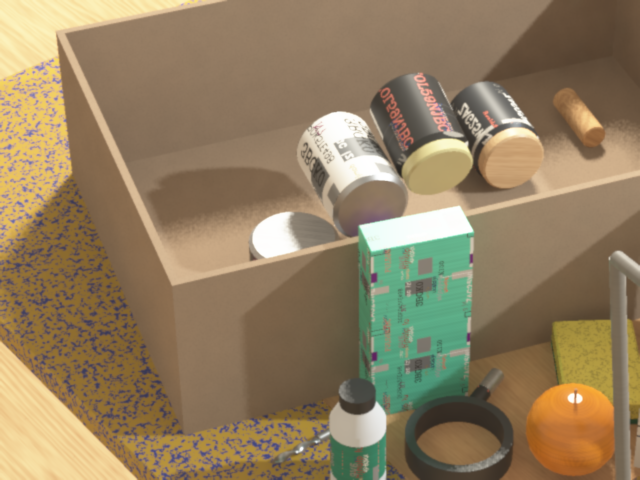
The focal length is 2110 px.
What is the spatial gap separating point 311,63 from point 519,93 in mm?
232

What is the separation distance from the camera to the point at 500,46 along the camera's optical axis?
7.194 ft

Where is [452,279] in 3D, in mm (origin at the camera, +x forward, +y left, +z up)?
(1754, -110, -33)

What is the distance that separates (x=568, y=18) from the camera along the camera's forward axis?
2.201m

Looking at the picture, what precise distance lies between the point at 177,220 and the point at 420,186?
258 mm

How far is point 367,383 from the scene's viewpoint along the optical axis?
5.636 ft

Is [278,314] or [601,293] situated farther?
[601,293]

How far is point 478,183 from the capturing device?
2.084 m

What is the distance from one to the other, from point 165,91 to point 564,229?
1.537ft

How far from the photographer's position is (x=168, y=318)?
176.4 centimetres

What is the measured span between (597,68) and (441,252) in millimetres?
572

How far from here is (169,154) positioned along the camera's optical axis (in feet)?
6.988

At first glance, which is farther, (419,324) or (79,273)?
(79,273)

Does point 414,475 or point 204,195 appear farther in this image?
point 204,195

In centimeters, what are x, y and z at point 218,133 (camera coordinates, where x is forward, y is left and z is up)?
(213.7, 10.3, 10.8)

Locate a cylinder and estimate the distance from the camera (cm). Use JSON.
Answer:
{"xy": [579, 117], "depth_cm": 212.7}

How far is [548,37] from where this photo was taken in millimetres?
2207

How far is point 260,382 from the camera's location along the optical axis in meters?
1.812
